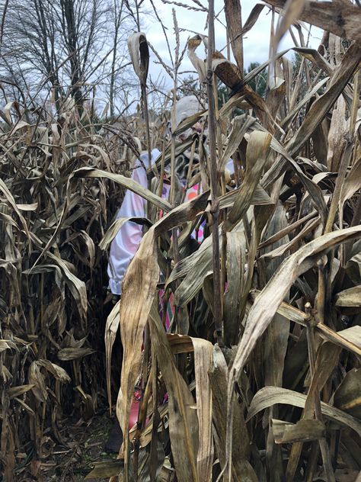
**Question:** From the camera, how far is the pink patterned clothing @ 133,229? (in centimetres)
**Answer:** 324.1 centimetres

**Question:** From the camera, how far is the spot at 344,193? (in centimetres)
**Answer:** 192.9 centimetres

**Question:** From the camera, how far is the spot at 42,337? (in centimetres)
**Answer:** 314.8 centimetres

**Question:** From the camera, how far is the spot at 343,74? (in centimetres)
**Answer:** 186.4 centimetres

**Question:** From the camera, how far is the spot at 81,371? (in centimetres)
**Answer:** 355.8 centimetres

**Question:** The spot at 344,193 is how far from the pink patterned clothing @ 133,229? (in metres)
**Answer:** 1.451 metres

